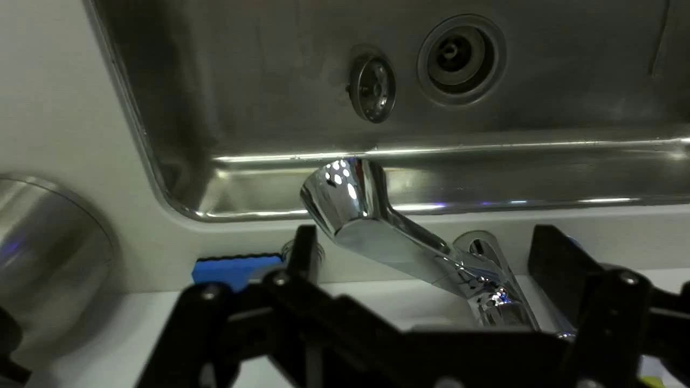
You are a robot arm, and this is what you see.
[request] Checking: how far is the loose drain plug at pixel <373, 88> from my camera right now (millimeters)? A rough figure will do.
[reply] 502 millimetres
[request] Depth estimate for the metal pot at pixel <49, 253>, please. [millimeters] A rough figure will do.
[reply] 408 millimetres
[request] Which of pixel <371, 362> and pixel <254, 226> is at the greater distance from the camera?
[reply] pixel <254, 226>
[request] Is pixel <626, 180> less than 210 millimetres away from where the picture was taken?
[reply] nope
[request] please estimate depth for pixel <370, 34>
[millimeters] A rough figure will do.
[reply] 484 millimetres
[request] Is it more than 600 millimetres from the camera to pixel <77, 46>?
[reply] nope
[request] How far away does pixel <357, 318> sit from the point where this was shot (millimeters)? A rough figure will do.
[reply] 91 millimetres
